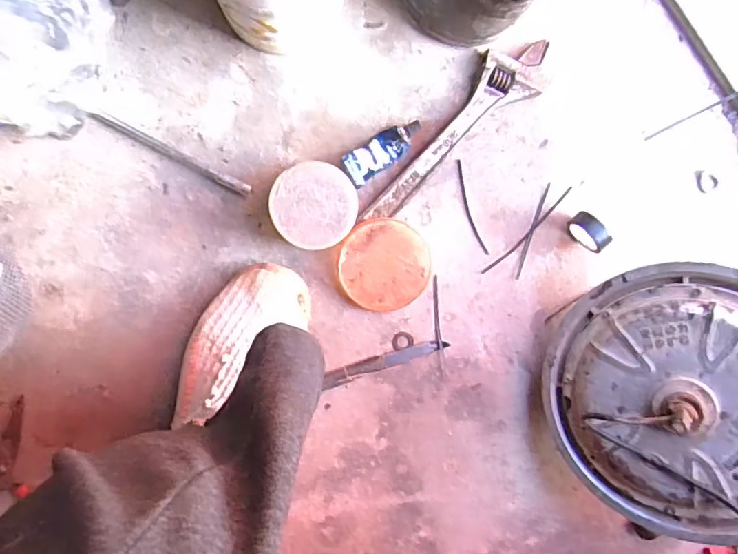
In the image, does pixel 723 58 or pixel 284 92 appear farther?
pixel 723 58

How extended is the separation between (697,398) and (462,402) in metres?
0.235

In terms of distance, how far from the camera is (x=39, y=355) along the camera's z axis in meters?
0.553

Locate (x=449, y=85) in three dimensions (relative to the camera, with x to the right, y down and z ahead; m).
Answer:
(0.085, -0.203, 0.556)

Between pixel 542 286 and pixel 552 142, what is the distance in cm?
15.9

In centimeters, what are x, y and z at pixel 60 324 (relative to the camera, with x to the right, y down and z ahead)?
(-32.3, 5.0, 55.1)

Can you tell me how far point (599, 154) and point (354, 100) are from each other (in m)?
0.279

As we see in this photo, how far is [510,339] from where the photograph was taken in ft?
1.977

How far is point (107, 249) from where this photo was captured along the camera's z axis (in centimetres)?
54.6

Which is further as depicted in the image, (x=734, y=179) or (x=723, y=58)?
(x=723, y=58)

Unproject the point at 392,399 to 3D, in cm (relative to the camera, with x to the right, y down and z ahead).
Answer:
(2.6, 13.9, 59.6)

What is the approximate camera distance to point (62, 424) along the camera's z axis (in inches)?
22.13

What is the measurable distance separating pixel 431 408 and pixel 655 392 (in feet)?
0.755

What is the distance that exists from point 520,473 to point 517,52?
47.3cm

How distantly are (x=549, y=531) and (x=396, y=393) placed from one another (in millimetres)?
259

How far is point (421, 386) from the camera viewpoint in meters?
0.601

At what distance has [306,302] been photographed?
1.789ft

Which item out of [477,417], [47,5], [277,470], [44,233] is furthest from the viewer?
[477,417]

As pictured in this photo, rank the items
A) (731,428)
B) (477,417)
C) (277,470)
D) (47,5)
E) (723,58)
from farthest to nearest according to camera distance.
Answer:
(723,58), (477,417), (731,428), (47,5), (277,470)

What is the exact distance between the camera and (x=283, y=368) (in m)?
0.325

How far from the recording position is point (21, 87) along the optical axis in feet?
1.498

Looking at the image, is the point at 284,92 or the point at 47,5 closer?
the point at 47,5

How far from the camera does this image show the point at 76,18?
427 mm
